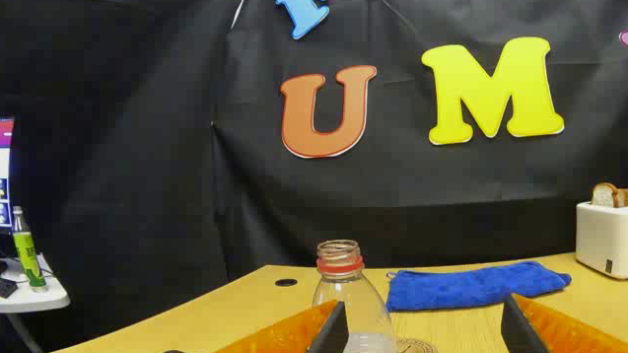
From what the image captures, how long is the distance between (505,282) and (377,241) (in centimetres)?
36.0

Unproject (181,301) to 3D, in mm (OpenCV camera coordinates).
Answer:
(-429, 397, 820)

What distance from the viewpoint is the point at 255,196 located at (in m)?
0.932

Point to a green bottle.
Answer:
(27, 251)

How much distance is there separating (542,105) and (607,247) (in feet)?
1.352

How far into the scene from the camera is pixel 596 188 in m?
0.439

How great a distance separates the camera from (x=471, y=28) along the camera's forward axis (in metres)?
0.667

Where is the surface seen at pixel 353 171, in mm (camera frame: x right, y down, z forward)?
(99, -15, 791)

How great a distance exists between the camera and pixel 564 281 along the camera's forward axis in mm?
371

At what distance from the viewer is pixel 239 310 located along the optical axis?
0.548 m

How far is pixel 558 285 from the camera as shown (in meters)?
0.369

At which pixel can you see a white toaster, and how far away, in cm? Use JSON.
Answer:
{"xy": [618, 237], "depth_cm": 32.7}

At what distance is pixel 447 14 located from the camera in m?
0.703

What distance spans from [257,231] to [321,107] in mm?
445

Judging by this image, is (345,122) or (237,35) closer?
(345,122)

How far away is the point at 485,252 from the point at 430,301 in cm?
28.8

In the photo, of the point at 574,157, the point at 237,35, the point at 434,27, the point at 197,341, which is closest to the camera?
the point at 197,341

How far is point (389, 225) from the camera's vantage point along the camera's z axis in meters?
0.737

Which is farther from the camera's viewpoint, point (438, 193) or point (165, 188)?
point (165, 188)

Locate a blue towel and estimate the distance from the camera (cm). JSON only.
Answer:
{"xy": [475, 284], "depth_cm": 45.7}
